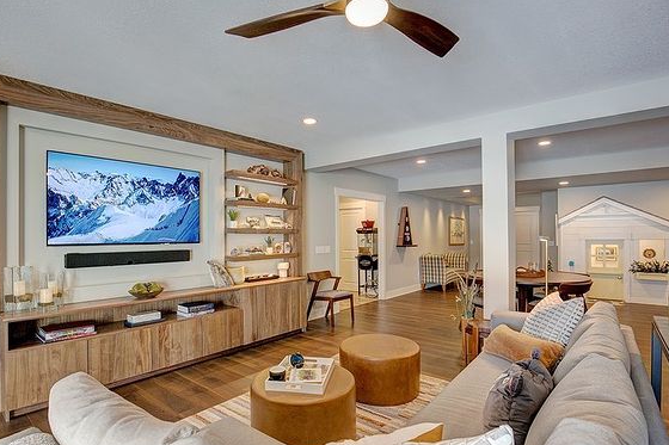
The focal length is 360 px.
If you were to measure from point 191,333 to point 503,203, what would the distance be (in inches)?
130

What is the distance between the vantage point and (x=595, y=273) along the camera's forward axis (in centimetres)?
698

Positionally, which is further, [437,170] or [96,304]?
[437,170]

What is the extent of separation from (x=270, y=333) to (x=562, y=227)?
614cm

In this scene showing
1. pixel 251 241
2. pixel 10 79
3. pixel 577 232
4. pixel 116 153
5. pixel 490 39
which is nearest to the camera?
pixel 490 39

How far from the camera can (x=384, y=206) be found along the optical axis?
23.7 ft

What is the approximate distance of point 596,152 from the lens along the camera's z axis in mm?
5255

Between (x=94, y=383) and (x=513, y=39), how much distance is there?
2737 millimetres

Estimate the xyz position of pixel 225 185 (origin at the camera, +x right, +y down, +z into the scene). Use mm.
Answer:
(-1338, -446, 4410)

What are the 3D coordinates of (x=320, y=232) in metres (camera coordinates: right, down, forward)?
(-0.22, 0.16, 5.68)

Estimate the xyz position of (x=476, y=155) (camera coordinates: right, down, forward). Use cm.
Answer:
(211, -99, 551)

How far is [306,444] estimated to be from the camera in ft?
6.21

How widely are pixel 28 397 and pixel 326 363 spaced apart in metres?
2.19

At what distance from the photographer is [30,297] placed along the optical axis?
282 centimetres

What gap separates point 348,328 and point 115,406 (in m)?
4.16

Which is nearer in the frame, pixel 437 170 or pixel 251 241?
pixel 251 241

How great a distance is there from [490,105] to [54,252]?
13.5ft

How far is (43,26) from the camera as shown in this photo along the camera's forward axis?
6.79 feet

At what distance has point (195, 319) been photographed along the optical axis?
3527 millimetres

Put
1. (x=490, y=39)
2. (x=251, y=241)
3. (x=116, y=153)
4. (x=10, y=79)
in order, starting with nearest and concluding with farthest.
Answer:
(x=490, y=39), (x=10, y=79), (x=116, y=153), (x=251, y=241)

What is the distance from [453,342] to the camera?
4.26 meters

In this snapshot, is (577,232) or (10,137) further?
(577,232)

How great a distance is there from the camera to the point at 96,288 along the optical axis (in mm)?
3289
